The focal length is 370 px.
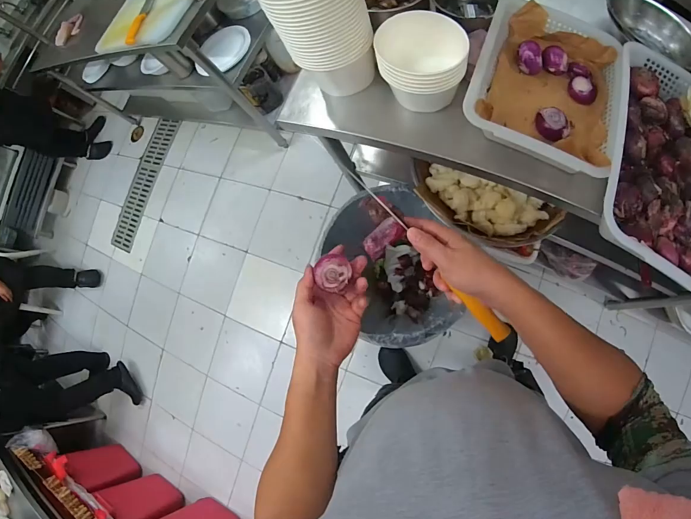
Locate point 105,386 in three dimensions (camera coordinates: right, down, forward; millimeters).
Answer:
(-1429, 717, 1740)

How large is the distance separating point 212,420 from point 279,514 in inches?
58.12

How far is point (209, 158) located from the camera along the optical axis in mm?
1825

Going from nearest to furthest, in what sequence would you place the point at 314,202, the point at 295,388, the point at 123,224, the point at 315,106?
the point at 295,388
the point at 315,106
the point at 314,202
the point at 123,224

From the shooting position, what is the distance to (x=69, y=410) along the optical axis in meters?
1.591

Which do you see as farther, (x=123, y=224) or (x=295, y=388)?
(x=123, y=224)

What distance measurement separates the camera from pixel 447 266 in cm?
40.8

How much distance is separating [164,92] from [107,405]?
6.269ft

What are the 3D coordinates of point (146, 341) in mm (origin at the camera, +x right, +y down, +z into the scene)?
(-1097, 429, 1765)

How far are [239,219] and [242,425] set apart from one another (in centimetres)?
98.6

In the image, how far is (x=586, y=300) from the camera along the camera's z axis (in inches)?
51.89

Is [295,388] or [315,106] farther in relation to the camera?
[315,106]

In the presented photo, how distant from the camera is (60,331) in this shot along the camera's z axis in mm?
1975

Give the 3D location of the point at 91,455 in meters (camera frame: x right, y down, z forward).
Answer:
(-1.421, 1.047, 1.454)

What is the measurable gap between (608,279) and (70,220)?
10.408ft

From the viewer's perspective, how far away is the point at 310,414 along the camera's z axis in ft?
1.390

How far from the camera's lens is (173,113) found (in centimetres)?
193.1

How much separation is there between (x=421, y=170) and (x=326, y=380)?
561 mm

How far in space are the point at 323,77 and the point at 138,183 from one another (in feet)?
5.926

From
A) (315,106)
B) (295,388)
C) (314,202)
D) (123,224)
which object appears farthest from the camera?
(123,224)

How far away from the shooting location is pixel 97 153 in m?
2.058

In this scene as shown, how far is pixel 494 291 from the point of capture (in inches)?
15.00

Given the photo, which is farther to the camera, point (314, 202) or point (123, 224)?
point (123, 224)
